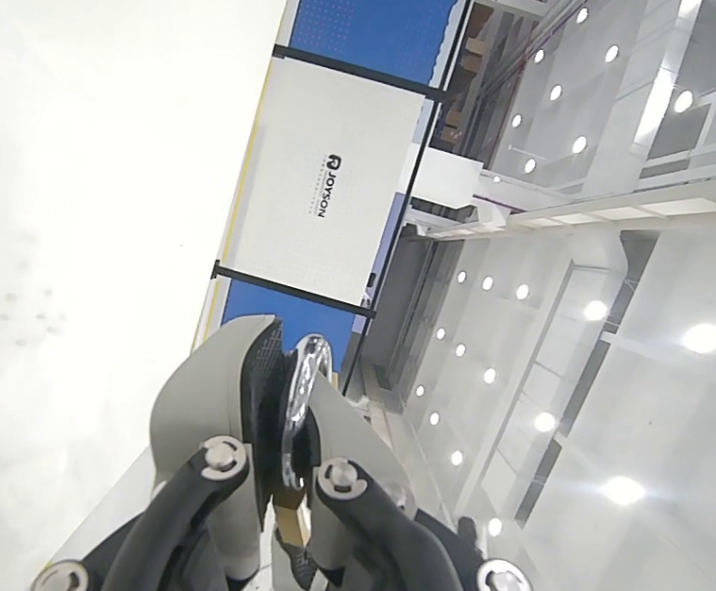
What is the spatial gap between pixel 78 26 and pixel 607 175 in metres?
11.317

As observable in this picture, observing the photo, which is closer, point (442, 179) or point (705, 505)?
point (705, 505)

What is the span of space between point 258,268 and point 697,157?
8.309 m

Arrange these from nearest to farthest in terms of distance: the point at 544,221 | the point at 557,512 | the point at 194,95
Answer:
the point at 194,95, the point at 557,512, the point at 544,221

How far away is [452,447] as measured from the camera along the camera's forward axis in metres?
11.417

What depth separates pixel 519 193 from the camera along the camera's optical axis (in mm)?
12031

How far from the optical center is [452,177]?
12283mm

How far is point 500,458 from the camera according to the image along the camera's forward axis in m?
10.556

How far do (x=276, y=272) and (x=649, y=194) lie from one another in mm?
7749

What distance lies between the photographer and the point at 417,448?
11.802 m

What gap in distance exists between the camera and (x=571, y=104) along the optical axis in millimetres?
11553

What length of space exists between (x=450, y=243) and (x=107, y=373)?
13983 mm

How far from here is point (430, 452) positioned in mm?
11710

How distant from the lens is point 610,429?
9.122 metres

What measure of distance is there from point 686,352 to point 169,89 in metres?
9.825

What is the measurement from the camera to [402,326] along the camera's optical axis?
13.333 meters

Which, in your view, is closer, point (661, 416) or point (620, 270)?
point (661, 416)

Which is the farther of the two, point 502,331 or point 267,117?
point 502,331

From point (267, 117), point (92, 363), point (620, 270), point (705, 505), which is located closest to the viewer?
point (92, 363)

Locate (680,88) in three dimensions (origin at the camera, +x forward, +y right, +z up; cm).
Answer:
(894.6, 566.3, 362.2)

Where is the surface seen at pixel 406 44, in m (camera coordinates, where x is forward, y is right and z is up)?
(2.911, 0.271, 1.460)

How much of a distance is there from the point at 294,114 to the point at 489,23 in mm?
12717

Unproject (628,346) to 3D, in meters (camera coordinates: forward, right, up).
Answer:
(9.335, 5.245, -1.002)
